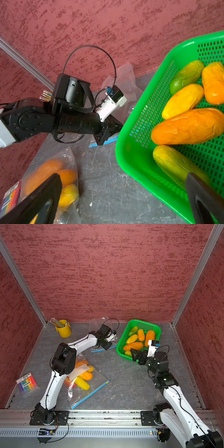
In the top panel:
> Range to the green-yellow mango at <173, 162> in centimeters? No need to be exact. Reply in plain English.
Measured from the camera, the green-yellow mango at <173, 162> is 24 cm away.
> If you want to line up with the green-yellow mango at <173, 162>, is it a left or a right move? Reply in plain English.
In this image, the green-yellow mango at <173, 162> sits on the gripper's right.
> Looking at the image, does the long orange mango at <188, 126> sit to the right of the end effector? Write 1 for yes and 0 for no.
1
> find the forward offset of the long orange mango at <188, 126> from the fingertips along the approach axis
(in centimeters) No need to be exact. Reply in plain English.
Only counting the approach direction, the long orange mango at <188, 126> is forward of the fingertip plane by 14 cm.
